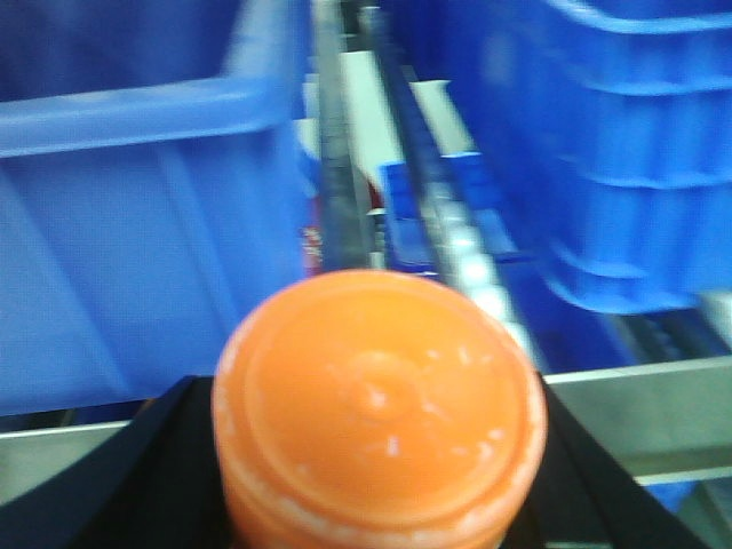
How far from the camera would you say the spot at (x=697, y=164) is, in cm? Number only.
28.0
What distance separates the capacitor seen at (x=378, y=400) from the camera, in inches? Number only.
3.1
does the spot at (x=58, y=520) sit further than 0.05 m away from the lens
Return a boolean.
true
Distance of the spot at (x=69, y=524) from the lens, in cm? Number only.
6.3
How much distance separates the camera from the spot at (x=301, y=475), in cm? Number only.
7.2
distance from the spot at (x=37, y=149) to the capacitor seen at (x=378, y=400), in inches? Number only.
6.8
